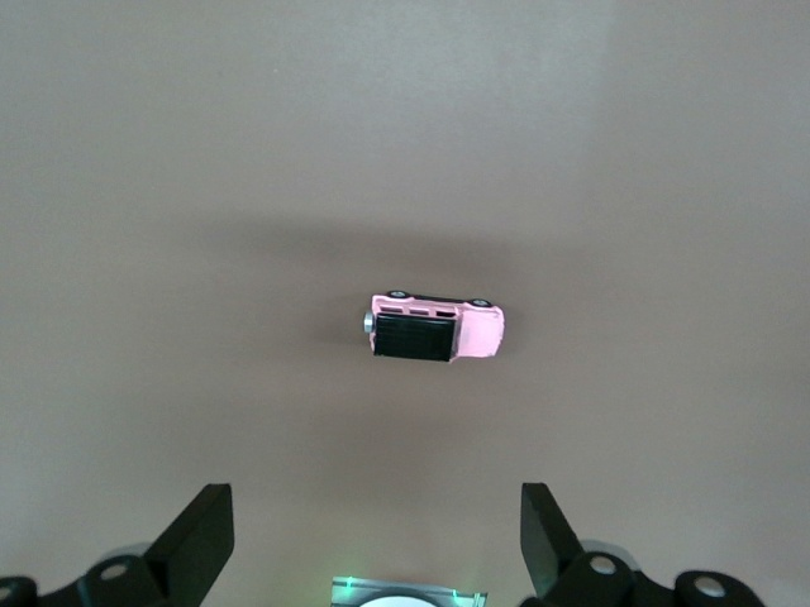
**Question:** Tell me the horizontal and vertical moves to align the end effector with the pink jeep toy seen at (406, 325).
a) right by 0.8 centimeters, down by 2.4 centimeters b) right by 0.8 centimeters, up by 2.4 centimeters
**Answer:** b

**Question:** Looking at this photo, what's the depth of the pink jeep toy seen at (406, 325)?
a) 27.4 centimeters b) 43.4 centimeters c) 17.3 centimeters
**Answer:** b

